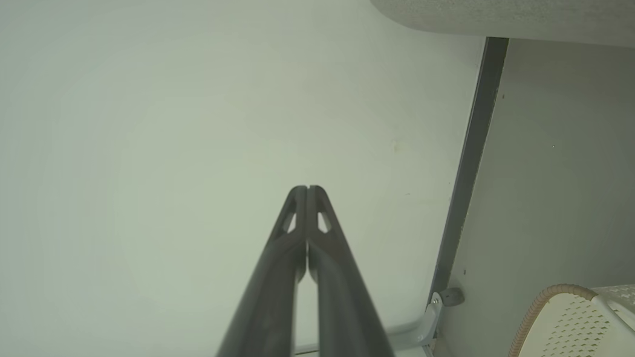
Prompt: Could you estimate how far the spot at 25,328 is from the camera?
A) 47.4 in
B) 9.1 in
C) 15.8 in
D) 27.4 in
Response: D

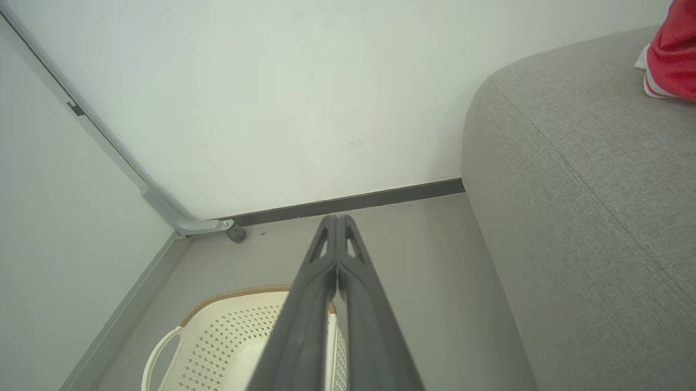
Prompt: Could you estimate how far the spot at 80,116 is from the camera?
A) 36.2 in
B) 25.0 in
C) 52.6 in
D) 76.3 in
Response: B

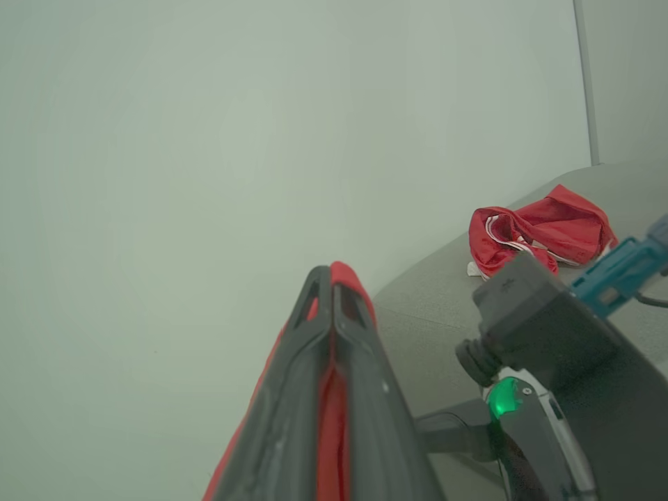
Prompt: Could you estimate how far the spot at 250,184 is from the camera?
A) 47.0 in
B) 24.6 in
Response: B

